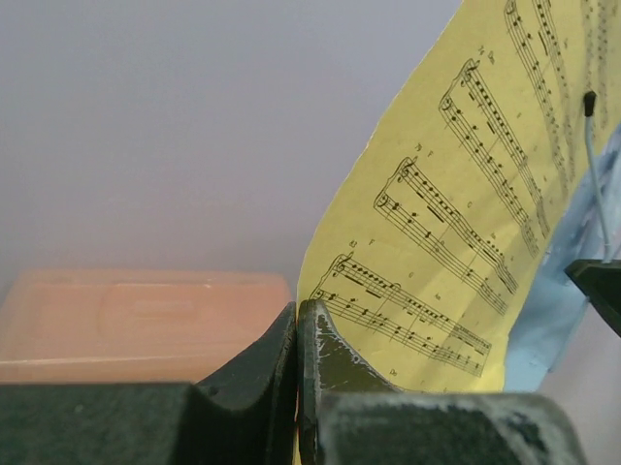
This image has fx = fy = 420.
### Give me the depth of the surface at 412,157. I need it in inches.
That's 5.9 in.

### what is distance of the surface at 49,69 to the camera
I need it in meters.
Depth: 0.523 m.

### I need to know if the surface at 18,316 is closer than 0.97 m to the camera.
Yes

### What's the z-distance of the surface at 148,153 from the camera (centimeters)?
63.1 cm from the camera.

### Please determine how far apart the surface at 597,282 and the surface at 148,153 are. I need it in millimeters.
About 584 mm.

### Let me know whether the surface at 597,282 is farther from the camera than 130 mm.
Yes

